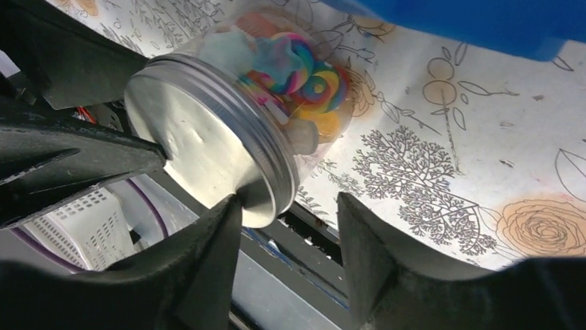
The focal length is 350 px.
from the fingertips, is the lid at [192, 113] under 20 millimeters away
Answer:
Nope
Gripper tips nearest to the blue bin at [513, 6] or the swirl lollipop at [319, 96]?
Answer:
swirl lollipop
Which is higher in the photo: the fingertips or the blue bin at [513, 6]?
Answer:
The blue bin at [513, 6]
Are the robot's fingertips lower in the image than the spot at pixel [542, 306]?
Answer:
Nope
